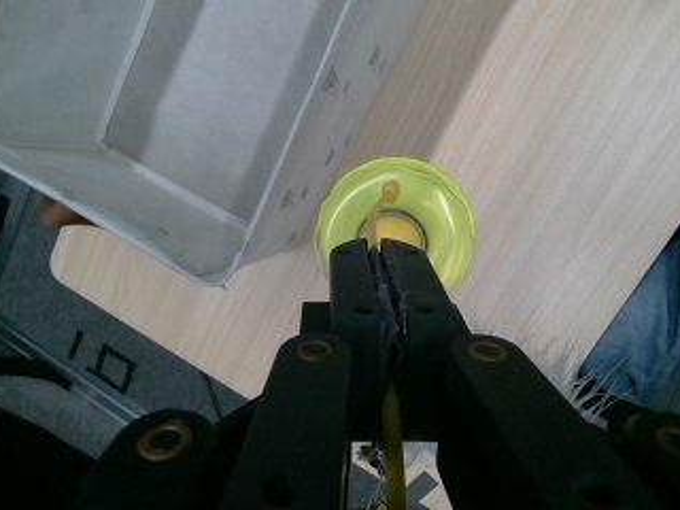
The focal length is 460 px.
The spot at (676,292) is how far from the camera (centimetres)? 49 cm
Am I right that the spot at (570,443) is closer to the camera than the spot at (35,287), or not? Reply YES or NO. YES
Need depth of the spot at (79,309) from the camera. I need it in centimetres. 131 cm
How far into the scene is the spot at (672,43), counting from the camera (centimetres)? 42 cm
